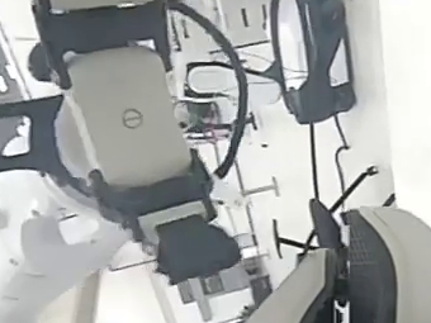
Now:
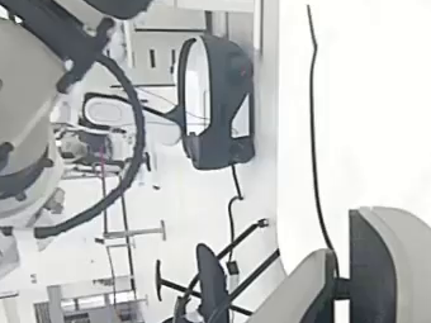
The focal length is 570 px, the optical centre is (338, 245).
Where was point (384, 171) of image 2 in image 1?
out of view
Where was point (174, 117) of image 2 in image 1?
[272, 74]
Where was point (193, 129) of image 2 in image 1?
[292, 84]
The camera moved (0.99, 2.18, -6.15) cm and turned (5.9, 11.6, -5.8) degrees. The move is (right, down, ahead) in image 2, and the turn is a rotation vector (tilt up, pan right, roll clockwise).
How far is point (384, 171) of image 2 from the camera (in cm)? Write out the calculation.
Match in image 1: out of view, so can't triangulate
Depth ≈ 38.9 cm
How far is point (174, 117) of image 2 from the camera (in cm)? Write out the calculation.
Match in image 1: (272, 74)
Lens distortion: small
Corrected for the turn = (272, 74) rotated by (-5.9, -11.6, 5.8) degrees = (169, 119)
Disparity in x = 169 − 174 = -5 px, too small to triangulate
Depth ≈ 314.7 cm
